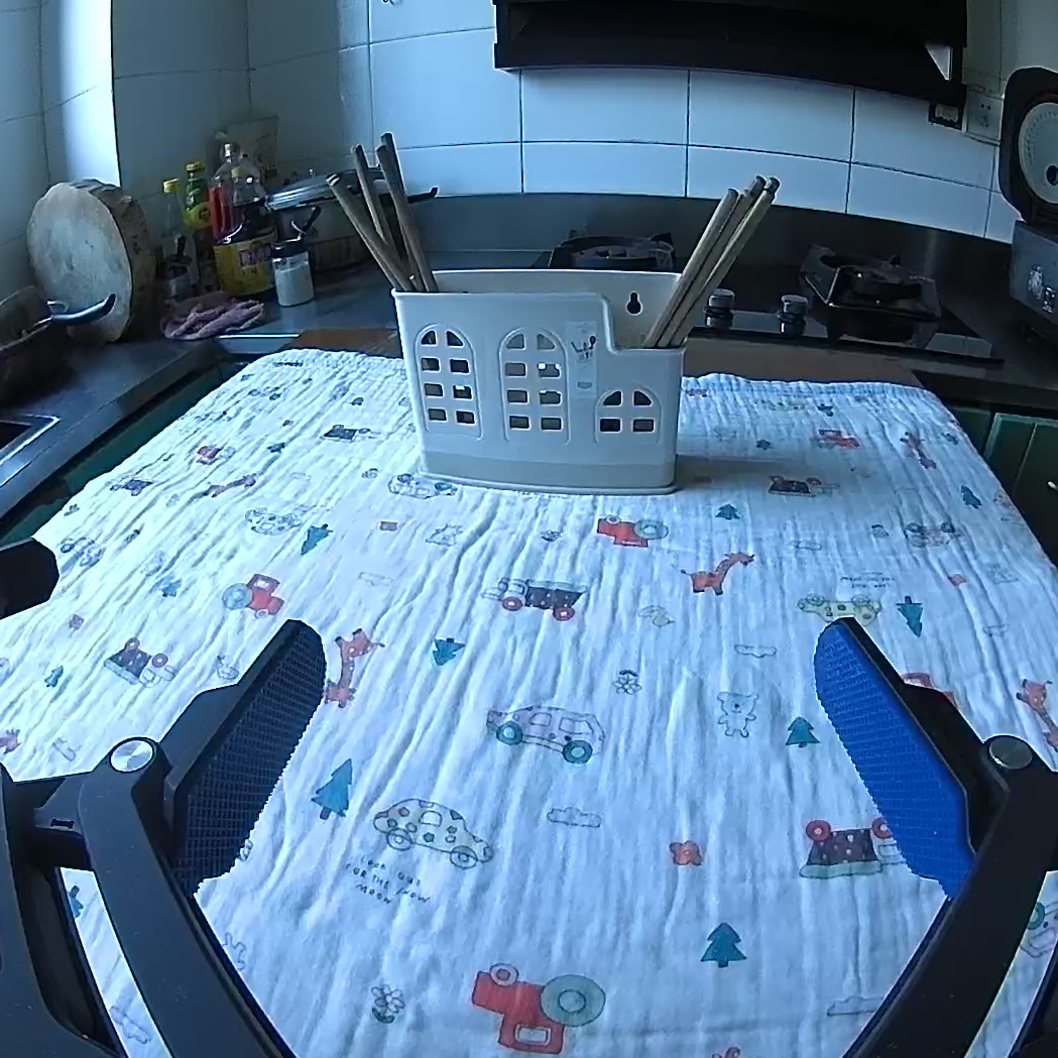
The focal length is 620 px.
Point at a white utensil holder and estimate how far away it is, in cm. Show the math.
Location: (530, 379)
Edges: (408, 381), (681, 381)
Size in pixels = 681 - 408 = 273 px
Actual size ≈ 18.8 cm
Depth = focal length × actual size / size in pixels = 620 × 18.8 / 273 = 42.7 cm
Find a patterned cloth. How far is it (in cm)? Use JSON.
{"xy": [569, 811], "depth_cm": 22.9}
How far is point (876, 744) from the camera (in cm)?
7.7
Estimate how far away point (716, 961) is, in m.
0.165
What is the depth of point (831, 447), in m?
0.492
